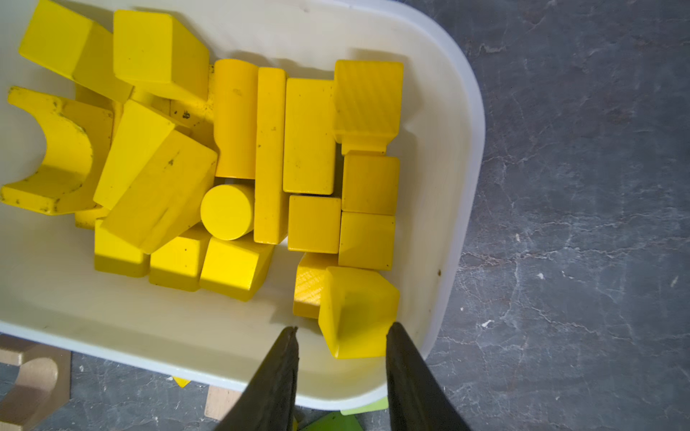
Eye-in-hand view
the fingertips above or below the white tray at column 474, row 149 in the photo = Below
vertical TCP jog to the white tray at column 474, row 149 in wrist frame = Up by 0.064 metres
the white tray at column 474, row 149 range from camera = 0.096 metres
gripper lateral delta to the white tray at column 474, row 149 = Right by 0.053 metres
